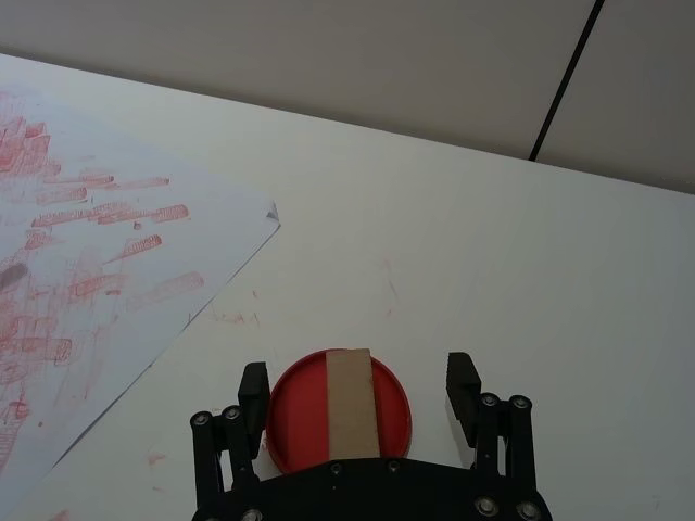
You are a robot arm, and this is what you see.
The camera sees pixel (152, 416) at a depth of 20.2 cm.
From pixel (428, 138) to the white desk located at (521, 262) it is 12.6 cm.
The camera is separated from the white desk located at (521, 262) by 24.4 cm.
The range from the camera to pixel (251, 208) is 27.6 cm.
